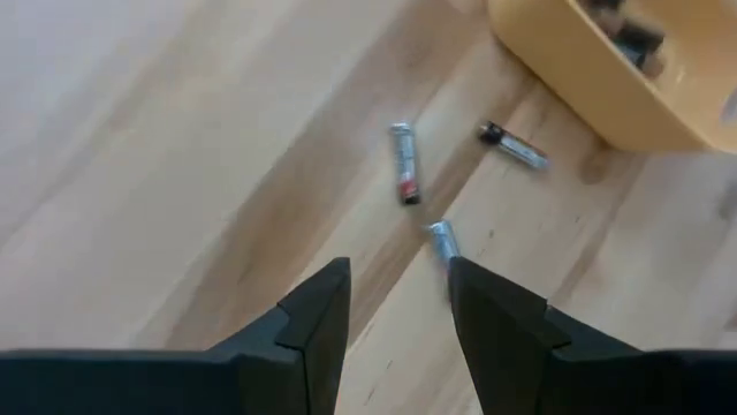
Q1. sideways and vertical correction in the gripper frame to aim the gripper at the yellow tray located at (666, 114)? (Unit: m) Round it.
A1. right: 0.13 metres, up: 0.04 metres

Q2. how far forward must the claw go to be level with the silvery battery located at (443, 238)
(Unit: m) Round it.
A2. 0.09 metres

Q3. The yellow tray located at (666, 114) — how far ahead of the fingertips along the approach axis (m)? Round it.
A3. 0.09 metres

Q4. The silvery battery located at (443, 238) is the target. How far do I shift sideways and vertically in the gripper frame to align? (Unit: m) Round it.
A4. right: 0.03 metres, down: 0.03 metres

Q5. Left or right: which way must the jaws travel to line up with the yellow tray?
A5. right

